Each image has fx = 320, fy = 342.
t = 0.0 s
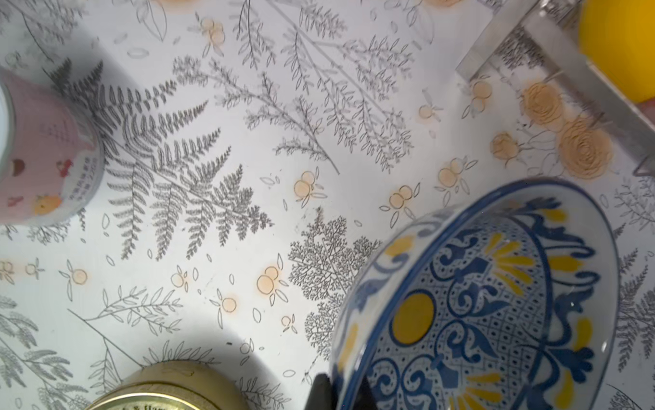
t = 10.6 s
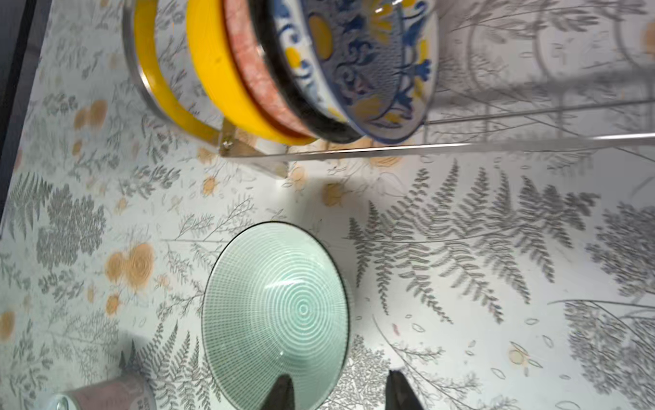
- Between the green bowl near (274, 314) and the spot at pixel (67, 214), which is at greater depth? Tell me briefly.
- Farther: the spot at pixel (67, 214)
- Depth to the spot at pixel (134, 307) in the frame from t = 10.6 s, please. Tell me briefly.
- 34.8 cm from the camera.
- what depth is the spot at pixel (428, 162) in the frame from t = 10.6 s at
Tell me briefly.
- 23.0 cm, roughly.
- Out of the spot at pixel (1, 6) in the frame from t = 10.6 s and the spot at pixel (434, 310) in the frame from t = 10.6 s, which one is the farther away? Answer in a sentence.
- The spot at pixel (1, 6) in the frame from t = 10.6 s is more distant.
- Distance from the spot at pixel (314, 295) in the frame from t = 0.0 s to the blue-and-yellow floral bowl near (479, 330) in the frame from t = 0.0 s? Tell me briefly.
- Approximately 9.4 cm.
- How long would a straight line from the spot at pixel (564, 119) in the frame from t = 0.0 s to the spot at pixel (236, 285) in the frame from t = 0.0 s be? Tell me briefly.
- Roughly 23.8 cm.
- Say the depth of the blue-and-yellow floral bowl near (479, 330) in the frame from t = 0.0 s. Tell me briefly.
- About 14.4 cm.
